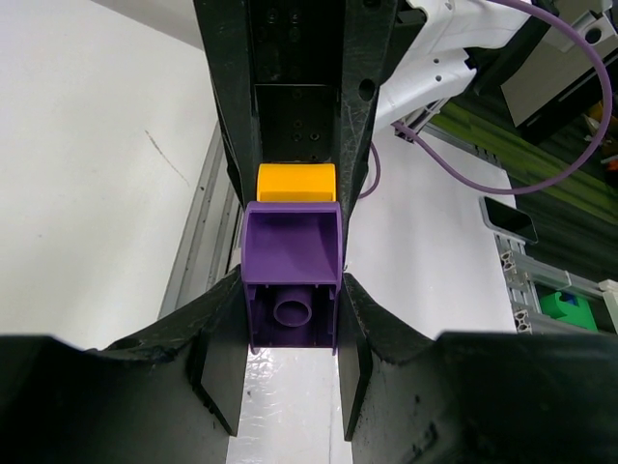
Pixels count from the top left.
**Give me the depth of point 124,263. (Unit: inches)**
Looks like 16 in.

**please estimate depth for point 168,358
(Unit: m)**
That's 0.06 m.

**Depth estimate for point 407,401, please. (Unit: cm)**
It's about 5 cm away.

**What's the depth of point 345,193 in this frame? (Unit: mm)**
The depth is 168 mm.

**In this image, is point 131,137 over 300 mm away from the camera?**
Yes

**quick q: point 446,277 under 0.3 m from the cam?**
No

